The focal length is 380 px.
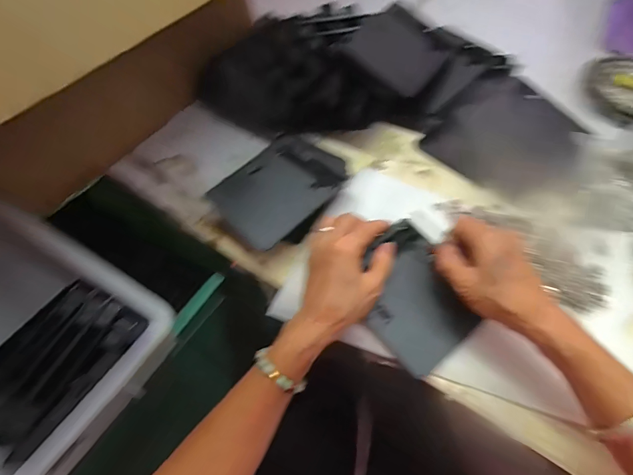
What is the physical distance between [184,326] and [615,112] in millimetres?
621

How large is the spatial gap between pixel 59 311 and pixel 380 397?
493 millimetres

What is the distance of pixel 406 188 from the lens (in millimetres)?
451

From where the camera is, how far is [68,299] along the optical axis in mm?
375

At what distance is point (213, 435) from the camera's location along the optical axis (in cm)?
33.5

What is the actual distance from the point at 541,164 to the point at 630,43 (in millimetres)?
326

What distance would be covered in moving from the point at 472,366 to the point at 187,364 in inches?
15.14

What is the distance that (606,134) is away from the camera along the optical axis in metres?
0.445

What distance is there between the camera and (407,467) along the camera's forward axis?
23.86 inches

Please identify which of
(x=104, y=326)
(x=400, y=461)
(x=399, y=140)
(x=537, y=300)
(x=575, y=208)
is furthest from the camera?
(x=400, y=461)

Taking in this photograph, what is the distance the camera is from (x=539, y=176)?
17.66 inches

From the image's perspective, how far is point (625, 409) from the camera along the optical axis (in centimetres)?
23.8

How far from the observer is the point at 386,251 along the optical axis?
377mm

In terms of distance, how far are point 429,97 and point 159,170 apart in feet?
1.207

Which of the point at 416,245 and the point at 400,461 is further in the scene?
the point at 400,461

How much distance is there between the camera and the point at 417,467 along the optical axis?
607mm

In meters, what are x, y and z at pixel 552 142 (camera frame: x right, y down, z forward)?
(0.308, -0.124, 0.462)

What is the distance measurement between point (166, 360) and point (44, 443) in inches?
5.34

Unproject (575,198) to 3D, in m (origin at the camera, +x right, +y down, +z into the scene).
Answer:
(0.307, -0.047, 0.418)

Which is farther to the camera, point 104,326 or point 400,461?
point 400,461

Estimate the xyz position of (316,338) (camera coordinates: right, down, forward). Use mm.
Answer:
(1, 88, 328)

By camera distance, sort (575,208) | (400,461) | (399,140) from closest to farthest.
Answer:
1. (575,208)
2. (399,140)
3. (400,461)

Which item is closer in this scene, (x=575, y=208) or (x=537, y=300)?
(x=537, y=300)
